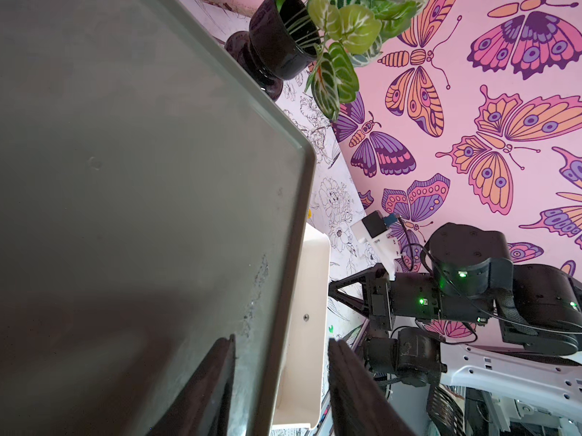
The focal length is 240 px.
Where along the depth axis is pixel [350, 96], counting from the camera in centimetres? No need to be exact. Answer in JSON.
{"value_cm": 25}

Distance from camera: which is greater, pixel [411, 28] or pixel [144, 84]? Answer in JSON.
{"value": "pixel [411, 28]"}

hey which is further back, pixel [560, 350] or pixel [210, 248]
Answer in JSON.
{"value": "pixel [560, 350]"}

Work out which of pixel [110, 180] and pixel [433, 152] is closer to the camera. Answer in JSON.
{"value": "pixel [110, 180]"}

